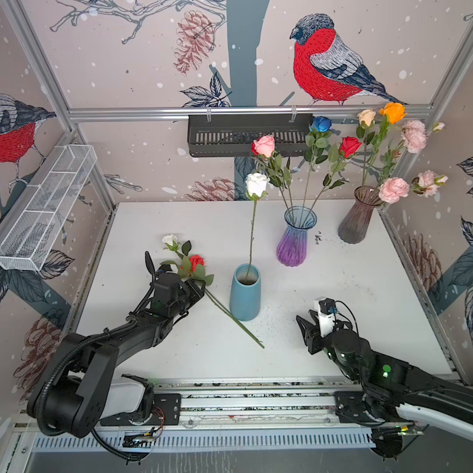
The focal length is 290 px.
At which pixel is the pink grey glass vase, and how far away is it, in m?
(353, 228), 1.072 m
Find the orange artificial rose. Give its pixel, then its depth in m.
(394, 112), 0.885 m
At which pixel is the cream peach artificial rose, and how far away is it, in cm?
(367, 117), 90.1 cm
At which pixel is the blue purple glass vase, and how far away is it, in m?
(292, 246), 1.098 m
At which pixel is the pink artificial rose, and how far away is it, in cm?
(280, 177), 86.7 cm
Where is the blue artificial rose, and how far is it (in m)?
(318, 138), 0.854 m
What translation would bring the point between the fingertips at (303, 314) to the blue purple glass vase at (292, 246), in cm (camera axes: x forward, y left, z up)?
28.7, -3.0, 17.6
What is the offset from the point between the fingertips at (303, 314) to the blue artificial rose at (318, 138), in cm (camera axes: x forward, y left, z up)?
4.4, -5.7, 51.2
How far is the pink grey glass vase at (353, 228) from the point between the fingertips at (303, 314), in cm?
43.8
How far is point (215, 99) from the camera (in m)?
0.968
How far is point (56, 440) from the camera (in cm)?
70.7
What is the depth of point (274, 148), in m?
0.815
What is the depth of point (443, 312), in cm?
93.5
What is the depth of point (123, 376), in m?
0.664
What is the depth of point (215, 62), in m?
0.884
